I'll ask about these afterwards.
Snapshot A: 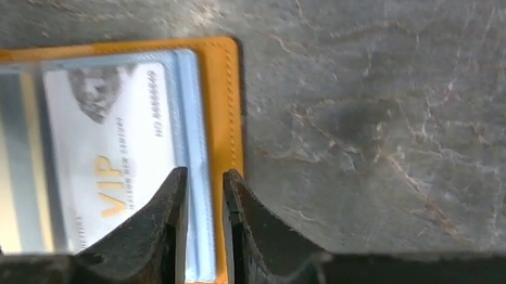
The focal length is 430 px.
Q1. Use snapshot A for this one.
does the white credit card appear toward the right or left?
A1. left

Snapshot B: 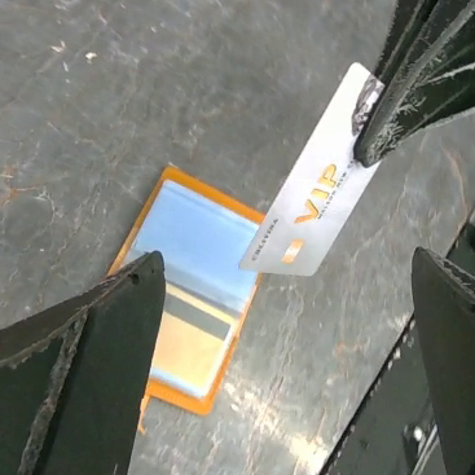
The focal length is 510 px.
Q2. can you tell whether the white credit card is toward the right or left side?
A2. right

